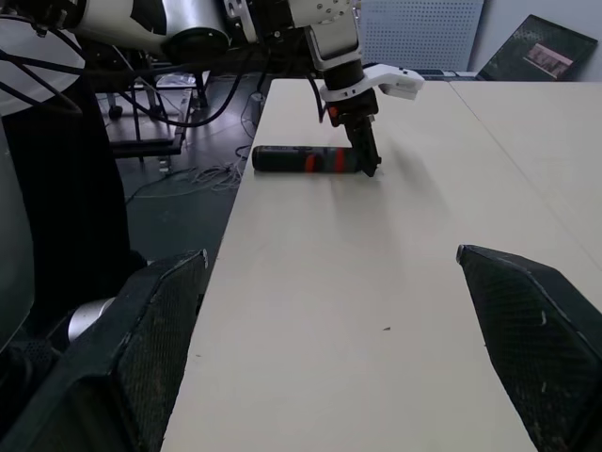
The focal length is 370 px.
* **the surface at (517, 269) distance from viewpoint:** 3 inches
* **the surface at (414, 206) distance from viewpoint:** 18 inches
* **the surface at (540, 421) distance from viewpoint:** 3 inches
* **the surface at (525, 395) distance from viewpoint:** 3 inches
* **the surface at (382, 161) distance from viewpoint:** 21 inches
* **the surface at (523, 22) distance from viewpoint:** 43 inches
